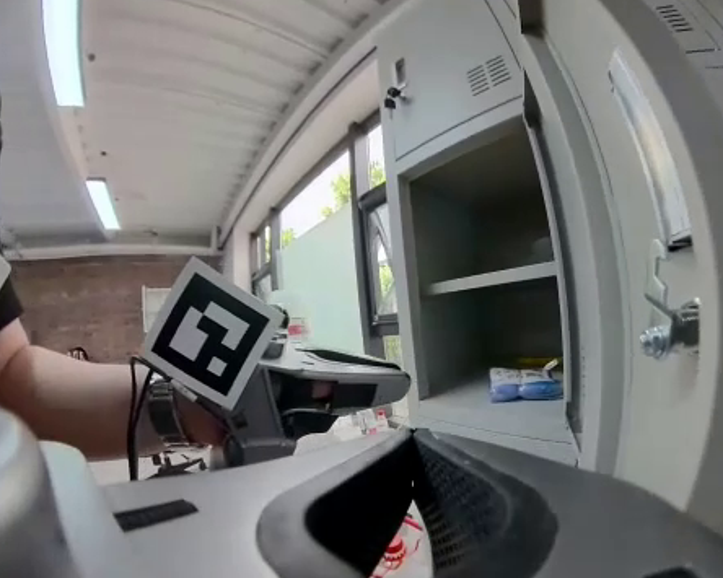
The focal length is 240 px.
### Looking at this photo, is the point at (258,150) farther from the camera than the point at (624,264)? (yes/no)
yes

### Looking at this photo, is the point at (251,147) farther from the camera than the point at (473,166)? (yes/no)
yes

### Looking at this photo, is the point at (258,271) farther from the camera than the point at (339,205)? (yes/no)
yes

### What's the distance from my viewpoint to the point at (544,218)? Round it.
That's 0.5 m.

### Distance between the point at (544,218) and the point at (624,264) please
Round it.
0.6 m or so.

